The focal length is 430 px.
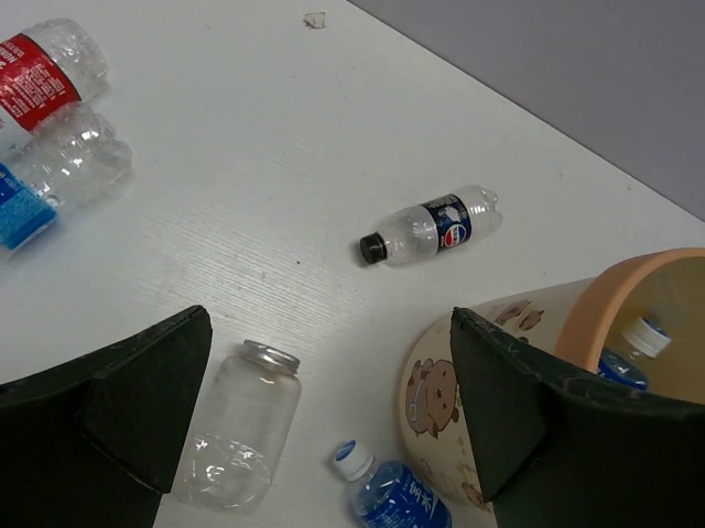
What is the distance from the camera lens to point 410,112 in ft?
1.708

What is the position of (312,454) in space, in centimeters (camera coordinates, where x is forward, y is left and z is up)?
(41.0, 3.0, -17.8)

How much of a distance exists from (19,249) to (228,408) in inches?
8.69

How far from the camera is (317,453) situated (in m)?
0.411

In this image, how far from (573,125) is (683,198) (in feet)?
0.748

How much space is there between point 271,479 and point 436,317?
0.785ft

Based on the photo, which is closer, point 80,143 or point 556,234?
point 80,143

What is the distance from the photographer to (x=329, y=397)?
1.395 feet

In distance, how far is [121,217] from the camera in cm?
39.0

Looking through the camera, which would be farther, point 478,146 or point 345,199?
point 478,146

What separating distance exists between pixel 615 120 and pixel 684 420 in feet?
2.093

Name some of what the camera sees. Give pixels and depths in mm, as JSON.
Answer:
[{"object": "red-label bottle", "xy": [39, 68], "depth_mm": 333}, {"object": "black cap", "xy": [373, 249], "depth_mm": 439}]

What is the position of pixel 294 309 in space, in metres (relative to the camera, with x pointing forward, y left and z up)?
(0.429, 0.049, -0.041)

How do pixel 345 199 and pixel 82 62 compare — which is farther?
pixel 345 199

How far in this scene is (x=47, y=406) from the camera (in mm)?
69

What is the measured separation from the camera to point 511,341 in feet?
0.359

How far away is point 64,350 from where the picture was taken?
1.168 feet

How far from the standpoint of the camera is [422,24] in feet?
1.700
